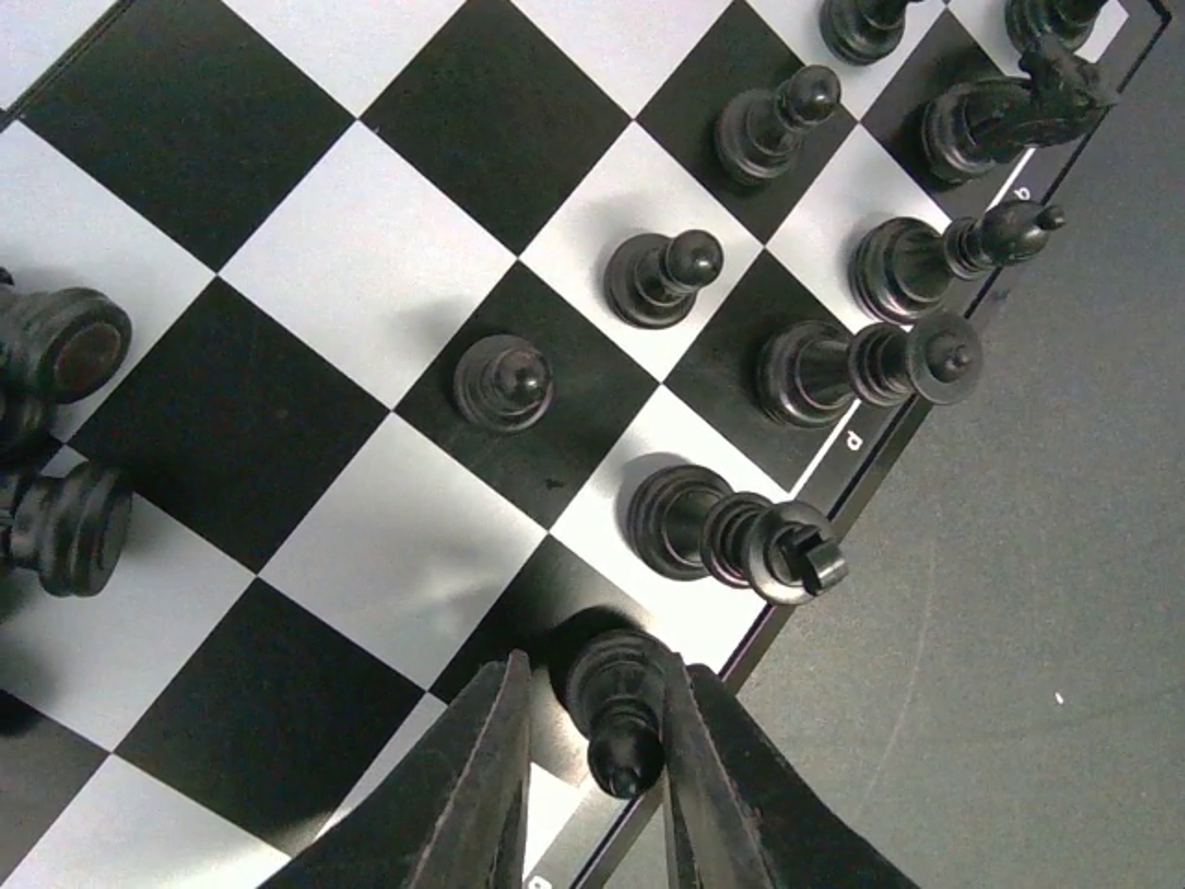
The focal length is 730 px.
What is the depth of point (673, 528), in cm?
11.2
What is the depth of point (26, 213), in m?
0.098
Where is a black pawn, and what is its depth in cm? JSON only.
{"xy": [656, 276], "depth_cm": 11.2}
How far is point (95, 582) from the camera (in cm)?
9.1
